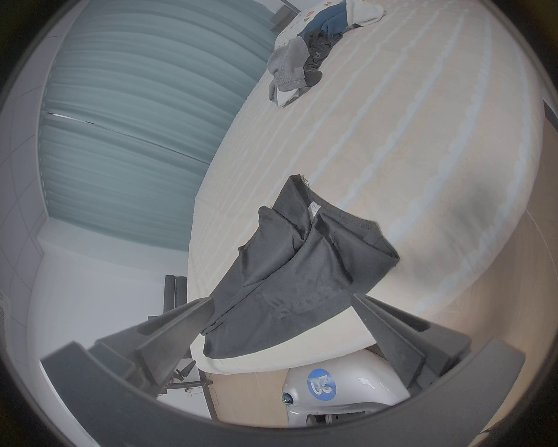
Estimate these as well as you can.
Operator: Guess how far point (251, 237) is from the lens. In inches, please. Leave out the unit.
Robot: 13.2
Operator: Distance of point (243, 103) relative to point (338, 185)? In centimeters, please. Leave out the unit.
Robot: 155.8
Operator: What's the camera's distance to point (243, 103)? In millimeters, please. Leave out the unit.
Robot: 1205
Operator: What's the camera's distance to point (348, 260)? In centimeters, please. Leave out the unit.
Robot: 15.3
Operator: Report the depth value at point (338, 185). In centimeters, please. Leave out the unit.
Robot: 20.3
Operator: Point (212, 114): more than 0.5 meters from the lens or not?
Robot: Yes.
